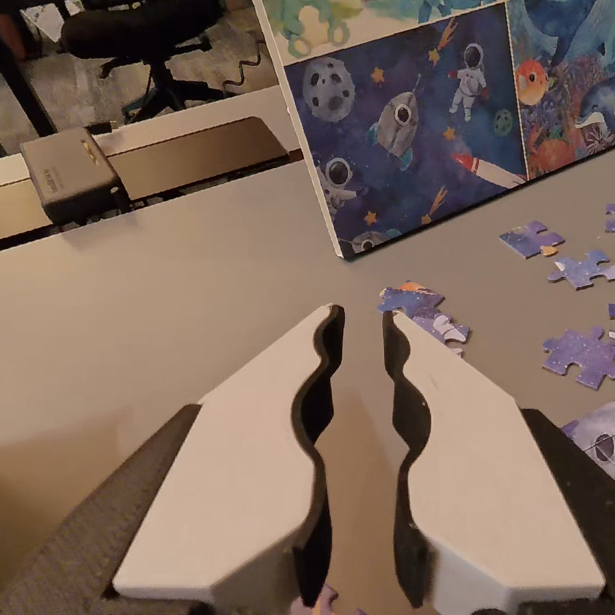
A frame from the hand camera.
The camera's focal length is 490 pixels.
Prompt: Which of pixel (510, 523) and pixel (337, 332) is at the greater distance from the camera?
Response: pixel (337, 332)

Prompt: how far between pixel (465, 200) and pixel (416, 170)
In centimetres, please. Round it.
Response: approximately 4 centimeters

Prompt: I want to know how far pixel (337, 332) is from pixel (323, 179). In centimetres, please. Round it.
Response: approximately 19 centimeters

Prompt: Which of these is closer to the viewer: pixel (323, 179) or pixel (20, 295)?
Response: pixel (323, 179)

Prompt: what is distance of pixel (416, 170) to the camera
In centimetres, please. Round it.
Response: approximately 32 centimeters

Prompt: From the camera, how far is pixel (340, 250) (centimetres)? Round it.
Response: approximately 31 centimeters

Prompt: Given 25 centimeters, is pixel (465, 200) nearer the camera than that? (Y/N)
Response: N

